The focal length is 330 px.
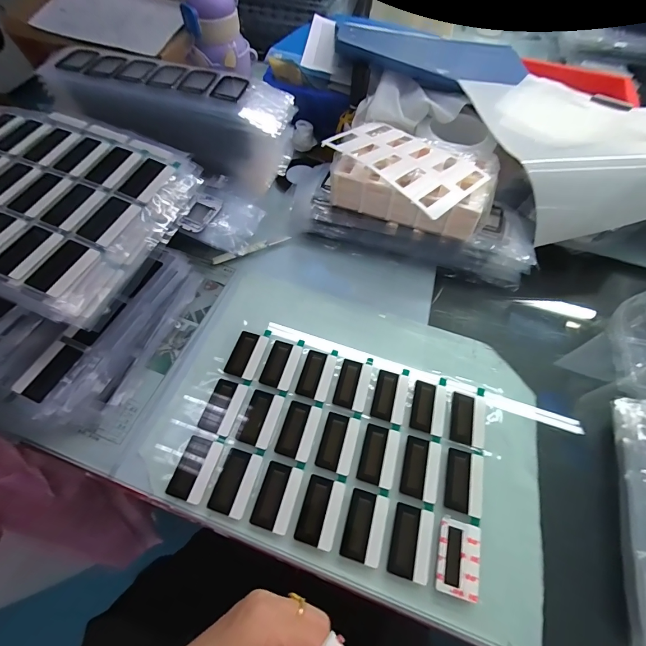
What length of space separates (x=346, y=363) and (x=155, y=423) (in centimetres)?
20.9

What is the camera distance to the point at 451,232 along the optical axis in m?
0.398

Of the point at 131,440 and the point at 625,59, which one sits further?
the point at 625,59

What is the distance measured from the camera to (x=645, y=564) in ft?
0.874

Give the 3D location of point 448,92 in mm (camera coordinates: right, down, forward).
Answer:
(169, -311, 446)

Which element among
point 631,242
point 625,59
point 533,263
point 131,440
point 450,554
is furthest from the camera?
point 625,59

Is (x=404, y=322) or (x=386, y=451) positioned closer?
(x=386, y=451)

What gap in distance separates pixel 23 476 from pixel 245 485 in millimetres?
389

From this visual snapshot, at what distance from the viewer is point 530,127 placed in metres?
0.422

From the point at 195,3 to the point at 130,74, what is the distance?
0.156 m

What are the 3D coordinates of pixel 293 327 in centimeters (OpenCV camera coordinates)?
(-3.5, 0.5, 39.8)

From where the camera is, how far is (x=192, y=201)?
16.20 inches

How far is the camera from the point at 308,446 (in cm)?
32.5

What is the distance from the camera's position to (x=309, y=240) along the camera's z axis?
18.21 inches

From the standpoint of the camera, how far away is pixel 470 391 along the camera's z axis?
35.9 cm

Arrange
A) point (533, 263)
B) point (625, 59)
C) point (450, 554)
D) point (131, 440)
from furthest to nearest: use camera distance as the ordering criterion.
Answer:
point (625, 59) > point (533, 263) > point (131, 440) > point (450, 554)

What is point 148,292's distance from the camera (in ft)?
1.185

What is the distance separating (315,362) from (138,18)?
85.5 centimetres

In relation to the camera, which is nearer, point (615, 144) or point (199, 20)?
point (615, 144)

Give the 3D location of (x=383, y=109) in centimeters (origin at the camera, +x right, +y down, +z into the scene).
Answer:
(8.3, -29.1, 45.2)

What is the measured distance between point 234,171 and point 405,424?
39.6 cm

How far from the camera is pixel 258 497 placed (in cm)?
30.2

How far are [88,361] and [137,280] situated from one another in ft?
0.299
